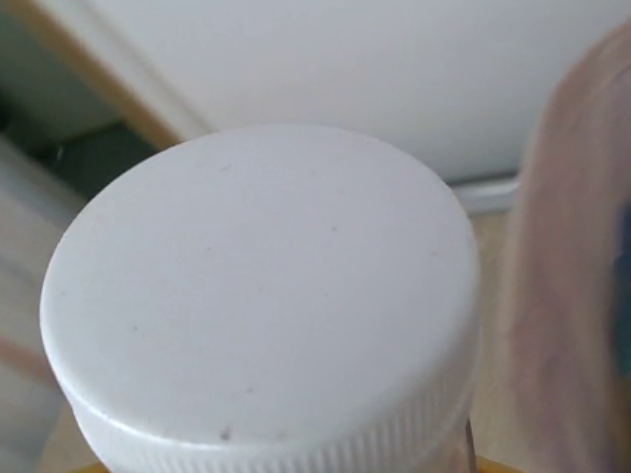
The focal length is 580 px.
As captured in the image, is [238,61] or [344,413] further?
[238,61]

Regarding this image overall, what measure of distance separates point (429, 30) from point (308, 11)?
12.1 centimetres

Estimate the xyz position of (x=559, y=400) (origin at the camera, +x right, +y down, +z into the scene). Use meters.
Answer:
(0.089, 0.060, 0.211)

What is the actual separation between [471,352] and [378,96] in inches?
24.66

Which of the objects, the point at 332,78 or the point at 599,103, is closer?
the point at 599,103

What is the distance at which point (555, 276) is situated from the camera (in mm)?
235

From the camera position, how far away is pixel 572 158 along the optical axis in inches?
10.07

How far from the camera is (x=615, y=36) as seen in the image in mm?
252

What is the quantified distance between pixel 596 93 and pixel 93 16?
1.983ft

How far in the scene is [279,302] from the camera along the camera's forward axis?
0.210 feet

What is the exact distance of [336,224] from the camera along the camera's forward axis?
0.071 metres

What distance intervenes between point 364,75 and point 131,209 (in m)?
0.598

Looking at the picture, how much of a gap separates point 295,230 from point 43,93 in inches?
153.47

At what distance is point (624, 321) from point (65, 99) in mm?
3724

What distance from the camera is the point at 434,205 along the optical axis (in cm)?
7.2

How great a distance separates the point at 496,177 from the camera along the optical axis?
0.679 meters

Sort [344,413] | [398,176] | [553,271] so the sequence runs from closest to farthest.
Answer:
[344,413] < [398,176] < [553,271]

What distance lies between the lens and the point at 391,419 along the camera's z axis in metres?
0.056

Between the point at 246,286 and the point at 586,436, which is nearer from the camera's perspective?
the point at 246,286

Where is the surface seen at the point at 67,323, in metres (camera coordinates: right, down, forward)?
(-0.028, 0.010, 0.064)

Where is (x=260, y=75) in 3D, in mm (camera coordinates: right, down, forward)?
(-66, -188, 692)

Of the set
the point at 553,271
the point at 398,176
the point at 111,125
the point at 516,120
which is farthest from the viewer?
the point at 111,125

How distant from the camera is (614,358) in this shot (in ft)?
0.890
